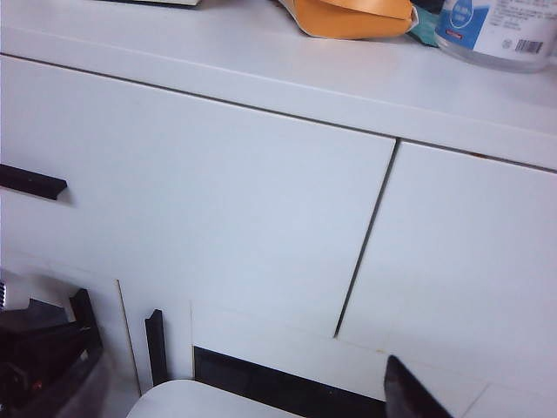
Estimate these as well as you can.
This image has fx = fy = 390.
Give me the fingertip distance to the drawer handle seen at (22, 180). I estimate 273 mm.
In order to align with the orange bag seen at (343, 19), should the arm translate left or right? That's right.
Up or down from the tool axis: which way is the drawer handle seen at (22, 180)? Shift down.
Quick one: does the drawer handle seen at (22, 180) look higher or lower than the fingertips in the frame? In the frame, the drawer handle seen at (22, 180) appears higher than the fingertips.
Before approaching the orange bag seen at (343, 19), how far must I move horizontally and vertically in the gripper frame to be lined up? It's 46 mm right and 48 mm up in the gripper's frame.
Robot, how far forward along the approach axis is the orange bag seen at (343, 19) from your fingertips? 245 mm or so.
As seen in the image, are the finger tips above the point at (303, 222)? No.
